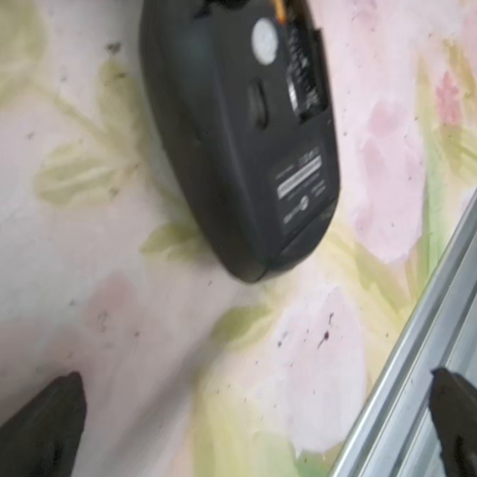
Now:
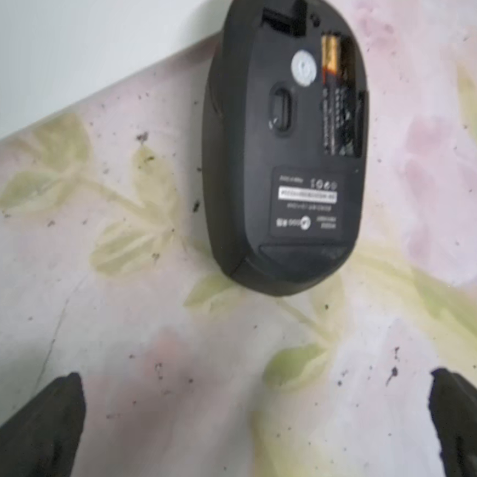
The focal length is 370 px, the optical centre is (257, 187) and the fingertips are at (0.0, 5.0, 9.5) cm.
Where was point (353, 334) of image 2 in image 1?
[298, 298]
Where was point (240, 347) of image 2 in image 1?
[192, 303]
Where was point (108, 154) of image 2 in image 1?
[68, 58]
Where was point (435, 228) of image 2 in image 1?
[378, 208]
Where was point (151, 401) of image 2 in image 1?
[89, 354]
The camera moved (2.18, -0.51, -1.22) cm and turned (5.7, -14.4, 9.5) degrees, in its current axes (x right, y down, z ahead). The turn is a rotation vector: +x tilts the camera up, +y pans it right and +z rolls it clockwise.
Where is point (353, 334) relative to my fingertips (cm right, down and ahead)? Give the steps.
Match in image 1: (298, 298)
Lens distortion: small
Corrected for the turn = (298, 298) rotated by (-5.7, 14.4, -9.5) degrees = (424, 331)
Disparity in x = 424 - 353 = 71 px
Pixels from centre = 424 - 257 = 167 px
Depth = (focal length * move right - pixels from centre * move ahead) / disparity = (370 * 2.18 - 167 * (-1.22)) / 71 = (806.6 - (-203.74)) / 71 = 1010.34 / 71 = 14.2 cm
Right of the camera ~ 3.7 cm
Down from the camera ~ 5.3 cm
Offset = (right, down, depth) - fingertips = (3.7, 5.3, 14.2) - (0.0, 5.0, 9.5) = (3.7, 0.3, 4.7) cm
If I closed now, would that point be between the fingertips? no
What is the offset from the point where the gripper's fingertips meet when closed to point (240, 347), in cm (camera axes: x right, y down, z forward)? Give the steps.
Match in image 1: (192, 303)
Lens distortion: small
Corrected for the turn = (192, 303) rotated by (-5.7, 14.4, -9.5) degrees = (308, 346)
Disparity in x = 308 - 240 = 68 px
Pixels from centre = 308 - 257 = 51 px
Depth = (focal length * move right - pixels from centre * move ahead) / disparity = (370 * 2.18 - 51 * (-1.22)) / 68 = (806.6 - (-62.22)) / 68 = 868.82 / 68 = 12.8 cm
Right of the camera ~ -0.6 cm
Down from the camera ~ 5.2 cm
Offset = (right, down, depth) - fingertips = (-0.6, 5.2, 12.8) - (0.0, 5.0, 9.5) = (-0.6, 0.2, 3.3) cm
If I closed now, would that point be between the fingertips? no
